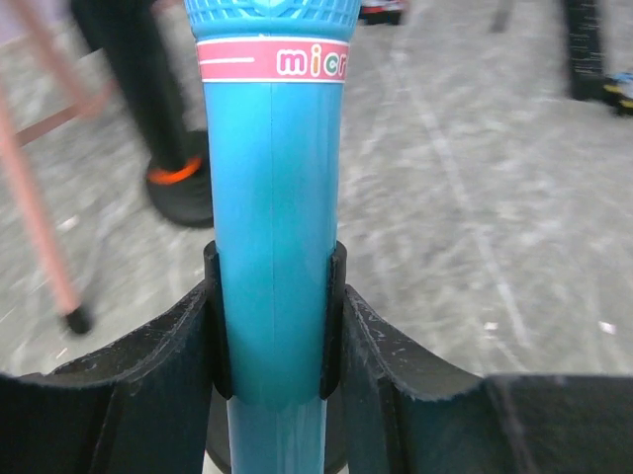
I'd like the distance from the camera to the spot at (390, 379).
6.9 centimetres.
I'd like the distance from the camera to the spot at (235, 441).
13.5 centimetres.
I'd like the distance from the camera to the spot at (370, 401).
8.1 centimetres.
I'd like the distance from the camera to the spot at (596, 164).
46.8 centimetres.
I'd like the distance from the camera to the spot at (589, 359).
37.5 centimetres.
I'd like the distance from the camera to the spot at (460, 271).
40.3 centimetres.
